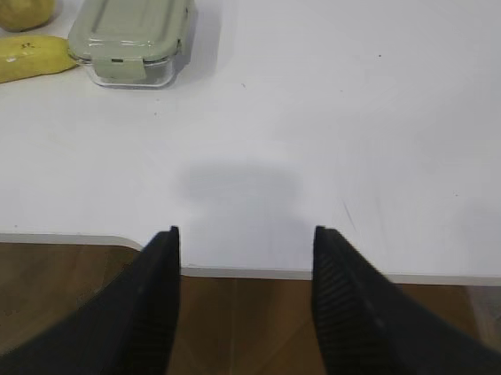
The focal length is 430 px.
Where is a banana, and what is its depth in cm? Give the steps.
Position in the image: (11, 60)
Opposite edges: (11, 36), (20, 79)
Span in the image = √((20 − 11)² + (79 − 36)²) = 44 px
Physical span ≈ 4.2 cm
Depth = focal length × physical span ÷ span in the image = 430 × 4.2 ÷ 44 = 41.0 cm
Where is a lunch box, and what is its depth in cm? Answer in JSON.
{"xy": [132, 24], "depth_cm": 39.4}
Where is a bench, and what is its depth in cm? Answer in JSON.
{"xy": [389, 103], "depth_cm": 43.2}
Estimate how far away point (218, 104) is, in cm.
43.0
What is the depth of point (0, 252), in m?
1.252
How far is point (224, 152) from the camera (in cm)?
39.4
